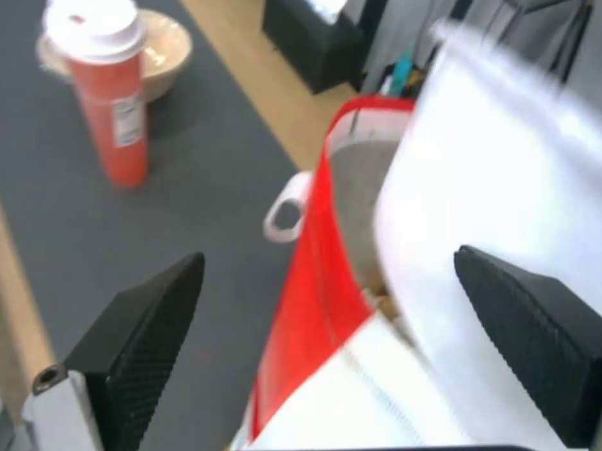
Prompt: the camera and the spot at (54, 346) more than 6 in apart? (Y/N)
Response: Y

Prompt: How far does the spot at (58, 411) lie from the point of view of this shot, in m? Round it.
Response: approximately 0.06 m

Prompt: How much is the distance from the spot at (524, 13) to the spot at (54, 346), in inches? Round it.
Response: approximately 75 in

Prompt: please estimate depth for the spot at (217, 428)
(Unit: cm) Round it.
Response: approximately 36 cm

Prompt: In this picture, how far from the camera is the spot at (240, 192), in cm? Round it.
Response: approximately 51 cm

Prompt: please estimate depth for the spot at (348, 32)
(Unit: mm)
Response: approximately 669 mm

